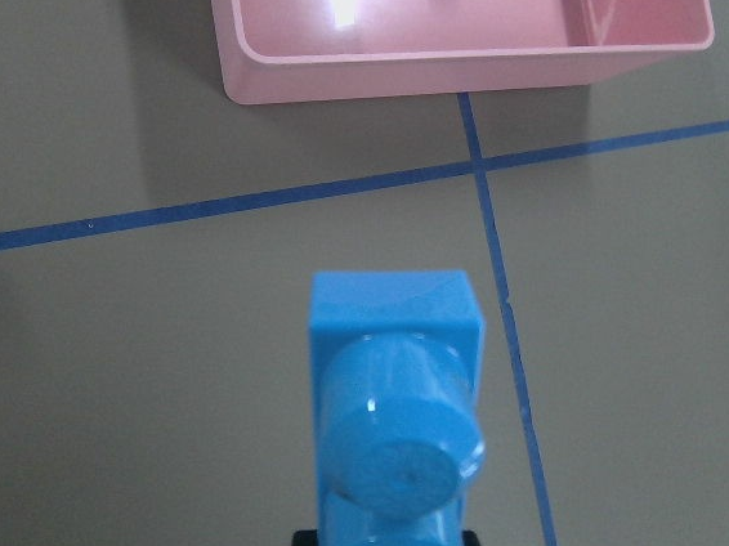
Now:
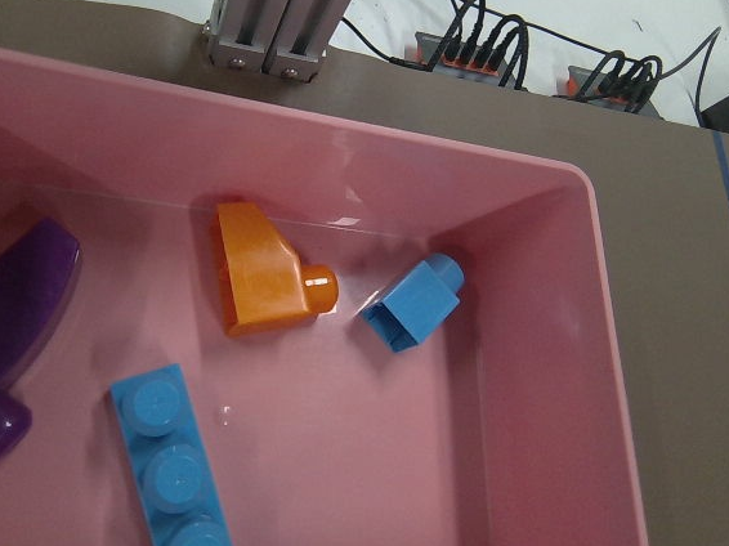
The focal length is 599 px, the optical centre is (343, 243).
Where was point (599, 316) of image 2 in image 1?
out of view
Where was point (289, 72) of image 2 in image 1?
out of view
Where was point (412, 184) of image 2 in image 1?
out of view
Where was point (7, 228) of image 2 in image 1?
out of view
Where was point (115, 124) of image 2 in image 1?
out of view
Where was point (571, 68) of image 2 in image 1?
out of view
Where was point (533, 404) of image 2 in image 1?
out of view
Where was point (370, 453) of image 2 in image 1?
out of view
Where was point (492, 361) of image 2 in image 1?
out of view
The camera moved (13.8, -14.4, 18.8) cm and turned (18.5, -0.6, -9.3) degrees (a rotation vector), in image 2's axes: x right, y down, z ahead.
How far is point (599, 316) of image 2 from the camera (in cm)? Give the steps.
In image 1: out of view, so can't triangulate
Depth by eye ≈ 28.1 cm
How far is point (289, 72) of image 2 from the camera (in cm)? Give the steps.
In image 1: out of view, so can't triangulate
Depth by eye ≈ 36.7 cm
